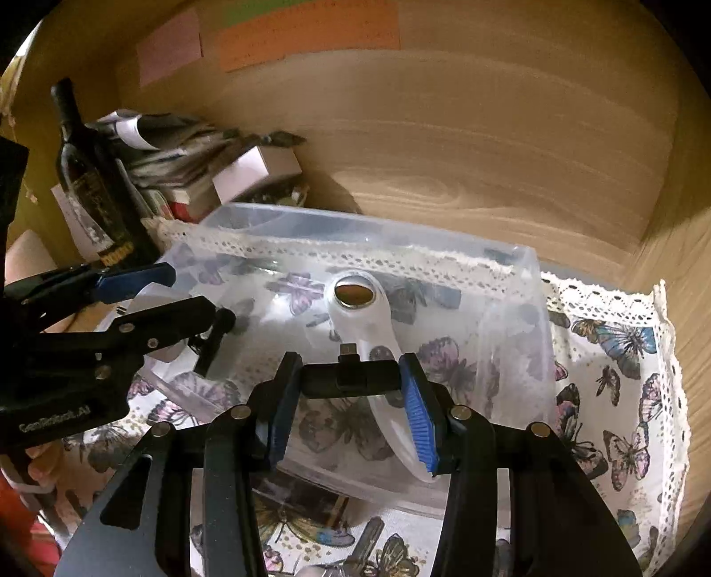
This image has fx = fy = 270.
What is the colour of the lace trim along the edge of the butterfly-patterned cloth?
White or cream
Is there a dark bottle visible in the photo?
Yes, a dark bottle is visible.
At what distance from the camera does the spot @ (351, 377) appear?
11.5 centimetres.
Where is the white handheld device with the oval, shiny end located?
The white handheld device is in the clear plastic container.
Camera-to-spot at (153, 187) range?
22.9 centimetres.
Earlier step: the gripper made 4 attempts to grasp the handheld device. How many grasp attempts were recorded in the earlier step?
4 attempts
Is the spot @ (356, 293) more in the foreground than the spot @ (489, 195)?
Yep.
Give me the depth of the spot at (386, 368).
11.8 centimetres.
